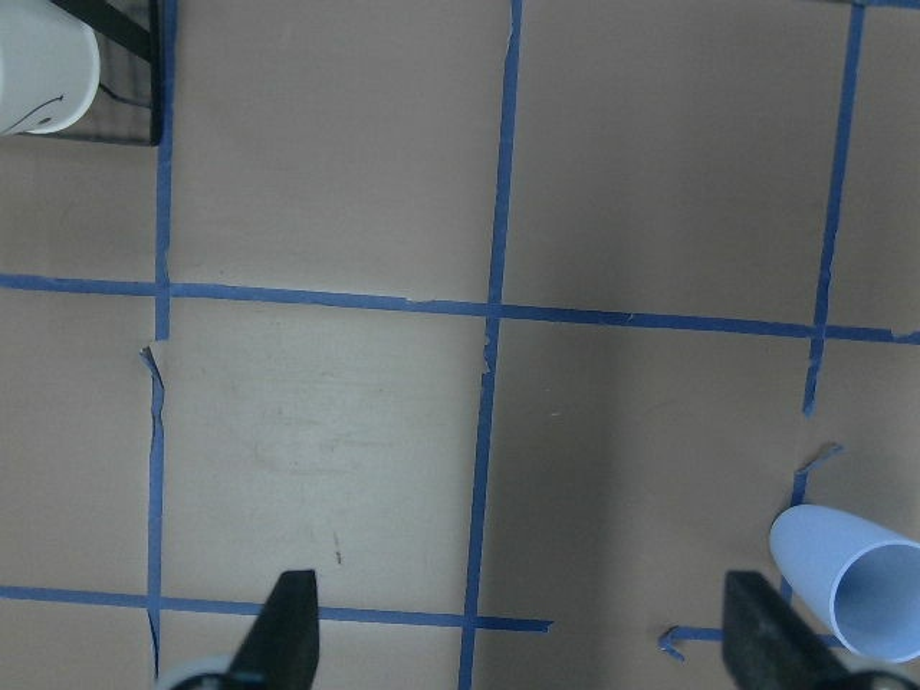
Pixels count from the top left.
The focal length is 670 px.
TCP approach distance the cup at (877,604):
28 centimetres
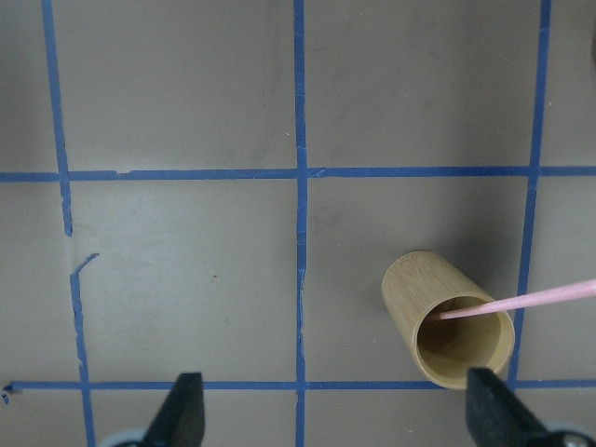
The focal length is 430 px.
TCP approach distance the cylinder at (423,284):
21 centimetres
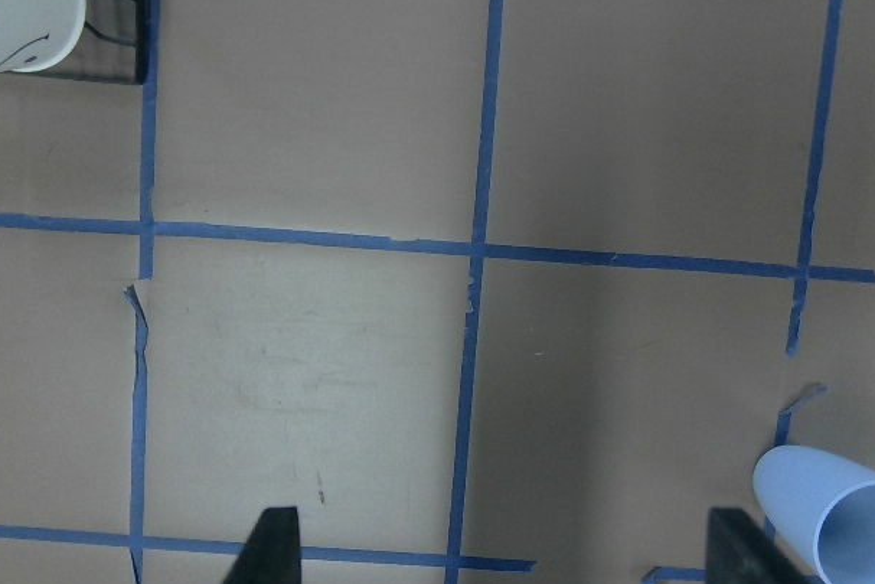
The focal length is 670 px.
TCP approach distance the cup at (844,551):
28 centimetres
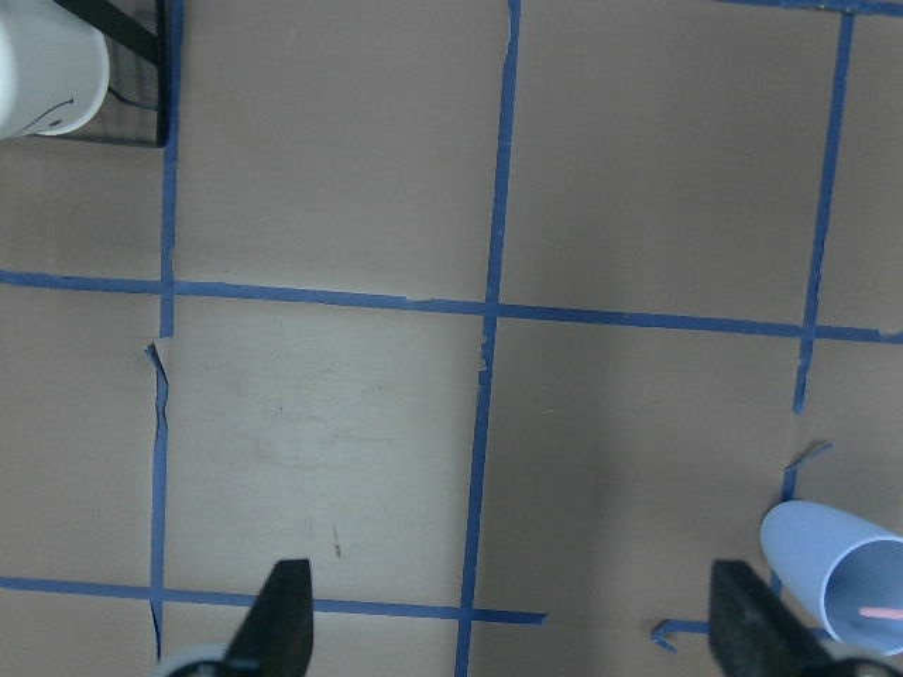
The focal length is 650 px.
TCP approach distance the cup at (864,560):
29 centimetres
